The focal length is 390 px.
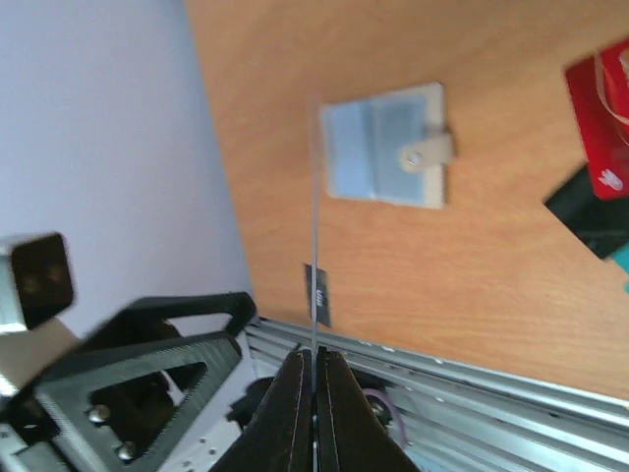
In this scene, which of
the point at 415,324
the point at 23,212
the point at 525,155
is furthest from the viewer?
the point at 23,212

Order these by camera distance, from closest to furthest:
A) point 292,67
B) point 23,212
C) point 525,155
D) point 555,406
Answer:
point 525,155 < point 555,406 < point 292,67 < point 23,212

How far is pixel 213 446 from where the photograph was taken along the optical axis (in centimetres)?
44.0

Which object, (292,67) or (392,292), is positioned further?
(292,67)

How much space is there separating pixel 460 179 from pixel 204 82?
55.5 centimetres

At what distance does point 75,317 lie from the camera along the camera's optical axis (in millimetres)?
637

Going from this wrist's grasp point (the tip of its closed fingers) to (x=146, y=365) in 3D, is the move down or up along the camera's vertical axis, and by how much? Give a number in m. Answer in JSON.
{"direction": "down", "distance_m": 0.023}

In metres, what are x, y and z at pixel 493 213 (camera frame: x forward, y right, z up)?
(0.301, 0.143, 0.015)

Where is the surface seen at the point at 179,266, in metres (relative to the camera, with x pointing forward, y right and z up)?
(0.739, -0.253, -0.065)

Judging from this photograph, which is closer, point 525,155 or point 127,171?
point 525,155

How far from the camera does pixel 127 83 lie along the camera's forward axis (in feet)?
2.334

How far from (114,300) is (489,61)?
2.179ft

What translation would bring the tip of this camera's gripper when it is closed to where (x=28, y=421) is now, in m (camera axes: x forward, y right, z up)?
(0.066, -0.121, -0.046)

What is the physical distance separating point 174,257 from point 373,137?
50.1 centimetres

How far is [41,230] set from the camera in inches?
24.49

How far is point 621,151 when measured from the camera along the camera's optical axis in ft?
0.736

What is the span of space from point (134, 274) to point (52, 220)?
0.515 ft

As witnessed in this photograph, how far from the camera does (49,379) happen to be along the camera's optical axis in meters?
0.158

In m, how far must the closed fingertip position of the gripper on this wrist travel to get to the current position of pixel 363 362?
0.420

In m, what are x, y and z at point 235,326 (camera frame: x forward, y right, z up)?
(0.228, -0.045, -0.055)

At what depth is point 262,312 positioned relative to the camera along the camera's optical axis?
71.9 centimetres

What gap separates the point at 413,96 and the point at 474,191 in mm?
96

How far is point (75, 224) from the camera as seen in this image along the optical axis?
0.649 meters

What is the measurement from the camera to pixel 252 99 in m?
0.577

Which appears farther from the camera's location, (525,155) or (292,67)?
(292,67)

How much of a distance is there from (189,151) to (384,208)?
0.503 meters

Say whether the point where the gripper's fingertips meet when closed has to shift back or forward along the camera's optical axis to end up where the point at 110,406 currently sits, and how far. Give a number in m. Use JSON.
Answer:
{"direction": "forward", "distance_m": 0.073}
